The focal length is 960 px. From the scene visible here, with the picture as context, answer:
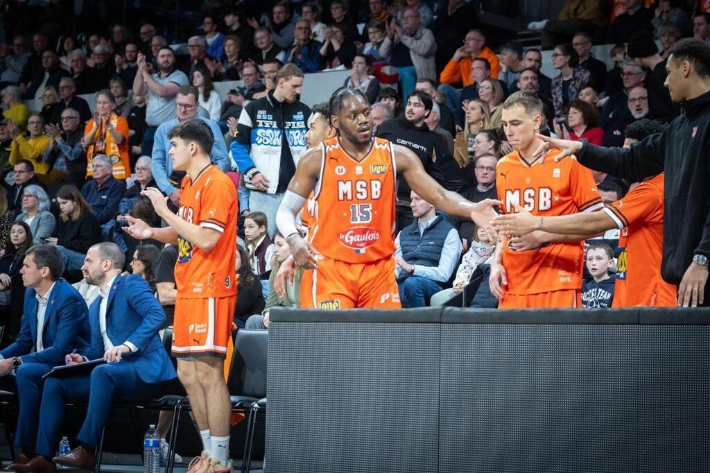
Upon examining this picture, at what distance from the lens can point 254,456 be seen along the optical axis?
23.6ft

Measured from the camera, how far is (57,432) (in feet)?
22.1

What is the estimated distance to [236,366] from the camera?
6824 mm

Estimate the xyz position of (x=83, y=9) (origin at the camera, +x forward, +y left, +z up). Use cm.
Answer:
(1593, 452, 378)

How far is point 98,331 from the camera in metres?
7.30

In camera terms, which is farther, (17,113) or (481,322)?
(17,113)

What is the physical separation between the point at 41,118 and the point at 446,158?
6.92 metres

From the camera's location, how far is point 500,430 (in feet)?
11.5

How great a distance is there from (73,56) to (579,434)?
519 inches

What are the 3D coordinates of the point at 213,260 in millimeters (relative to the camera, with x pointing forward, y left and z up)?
(6000, 885, -150)

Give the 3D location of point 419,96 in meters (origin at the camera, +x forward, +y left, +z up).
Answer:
(9.13, -0.62, 1.33)

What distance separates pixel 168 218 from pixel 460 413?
109 inches

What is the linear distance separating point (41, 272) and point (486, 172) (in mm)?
3918

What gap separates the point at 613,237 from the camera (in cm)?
807

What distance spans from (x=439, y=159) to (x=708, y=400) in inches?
236

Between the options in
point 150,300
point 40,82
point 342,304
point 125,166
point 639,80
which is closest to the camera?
point 342,304

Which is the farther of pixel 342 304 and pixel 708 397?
pixel 342 304

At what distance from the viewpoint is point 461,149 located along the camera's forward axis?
10.2m

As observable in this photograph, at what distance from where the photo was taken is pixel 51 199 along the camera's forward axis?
1243cm

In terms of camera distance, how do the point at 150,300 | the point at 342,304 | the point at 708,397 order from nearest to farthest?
the point at 708,397 < the point at 342,304 < the point at 150,300

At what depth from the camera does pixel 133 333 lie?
6871 millimetres

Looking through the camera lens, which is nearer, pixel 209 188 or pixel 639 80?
pixel 209 188

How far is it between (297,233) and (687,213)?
2.07 m
